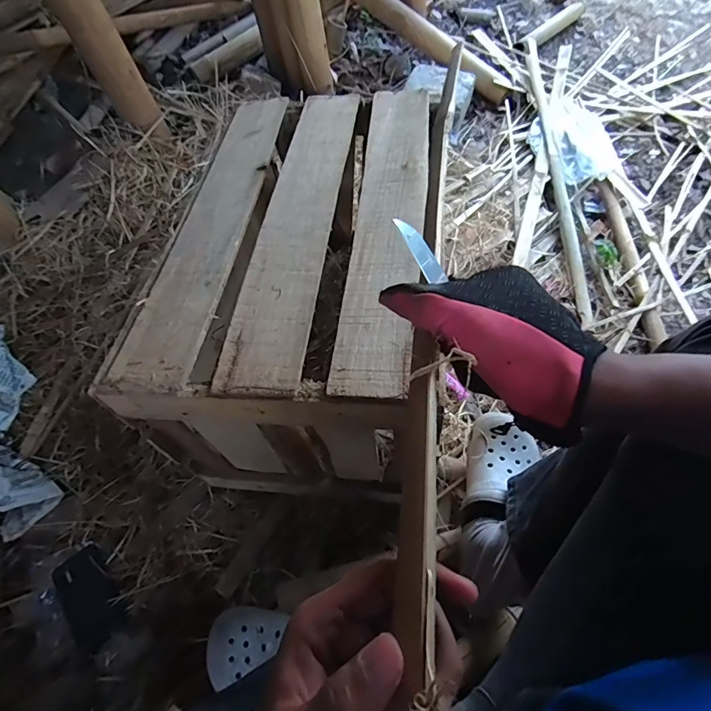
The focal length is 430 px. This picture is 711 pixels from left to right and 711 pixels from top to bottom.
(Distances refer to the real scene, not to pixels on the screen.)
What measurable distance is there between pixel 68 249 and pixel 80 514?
62.3cm

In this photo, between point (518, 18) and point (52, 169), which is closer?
point (52, 169)

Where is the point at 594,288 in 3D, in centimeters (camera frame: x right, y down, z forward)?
(55.6, -15.6, 100.2)

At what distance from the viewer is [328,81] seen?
1.403m

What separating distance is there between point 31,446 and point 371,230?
2.717 ft

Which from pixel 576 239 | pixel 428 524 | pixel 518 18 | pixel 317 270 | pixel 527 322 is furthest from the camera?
pixel 518 18

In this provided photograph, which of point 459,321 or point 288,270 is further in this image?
point 288,270

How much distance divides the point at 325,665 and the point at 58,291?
1.102m

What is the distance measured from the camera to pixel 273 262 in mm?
533

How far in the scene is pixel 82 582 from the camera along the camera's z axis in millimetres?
750

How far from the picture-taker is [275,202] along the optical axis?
605 millimetres

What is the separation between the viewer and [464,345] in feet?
0.824

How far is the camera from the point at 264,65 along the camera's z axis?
5.275 ft

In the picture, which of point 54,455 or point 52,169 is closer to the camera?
point 54,455

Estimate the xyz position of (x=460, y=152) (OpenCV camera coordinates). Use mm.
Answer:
(310, -601, 1276)

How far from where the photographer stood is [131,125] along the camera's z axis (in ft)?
3.807

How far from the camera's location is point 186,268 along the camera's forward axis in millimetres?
550

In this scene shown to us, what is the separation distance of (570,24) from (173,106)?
152.6 cm

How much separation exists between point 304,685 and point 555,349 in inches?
8.06

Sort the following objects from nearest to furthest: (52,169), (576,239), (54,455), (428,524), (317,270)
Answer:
(428,524) < (317,270) < (54,455) < (576,239) < (52,169)

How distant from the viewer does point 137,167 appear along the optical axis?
3.724 ft

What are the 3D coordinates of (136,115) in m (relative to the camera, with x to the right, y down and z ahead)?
(-0.581, -0.637, 1.145)

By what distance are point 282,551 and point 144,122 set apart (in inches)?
45.36
